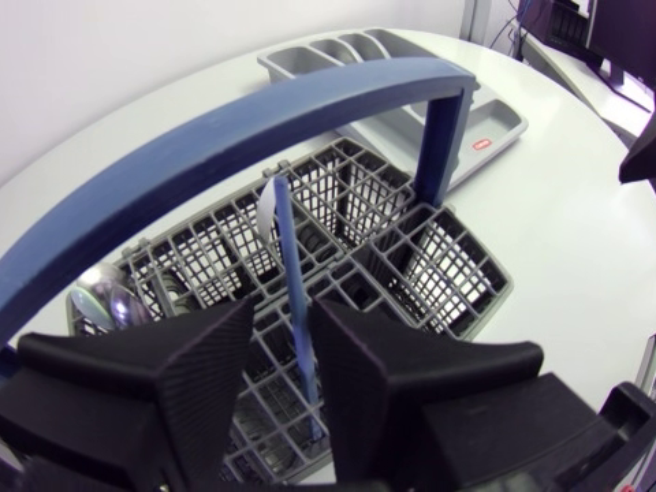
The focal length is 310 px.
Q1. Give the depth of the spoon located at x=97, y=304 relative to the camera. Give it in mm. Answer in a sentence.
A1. I'd say 112 millimetres.

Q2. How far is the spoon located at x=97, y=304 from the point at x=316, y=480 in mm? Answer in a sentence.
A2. I'd say 197 millimetres.

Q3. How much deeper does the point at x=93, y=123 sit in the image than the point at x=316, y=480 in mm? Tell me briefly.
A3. Roughly 245 millimetres.

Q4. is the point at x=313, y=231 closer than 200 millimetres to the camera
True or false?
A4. true

